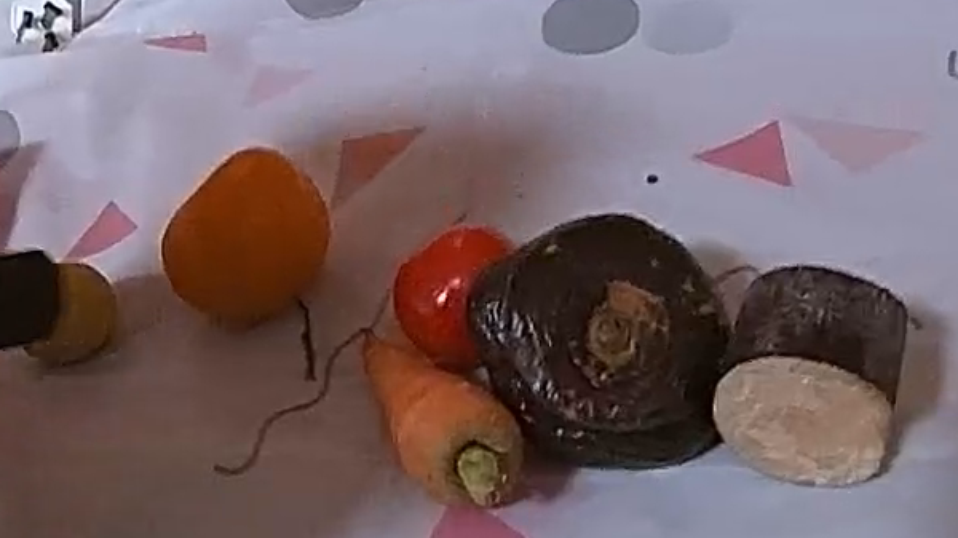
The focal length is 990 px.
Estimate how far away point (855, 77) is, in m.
0.257
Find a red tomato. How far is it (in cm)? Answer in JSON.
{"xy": [431, 297], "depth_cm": 19.1}
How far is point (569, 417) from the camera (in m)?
0.167
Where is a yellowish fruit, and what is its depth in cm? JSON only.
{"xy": [85, 318], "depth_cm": 20.7}
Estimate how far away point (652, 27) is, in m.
0.285
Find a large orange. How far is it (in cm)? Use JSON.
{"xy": [245, 246], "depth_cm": 20.3}
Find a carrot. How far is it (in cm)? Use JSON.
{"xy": [457, 441], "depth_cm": 16.3}
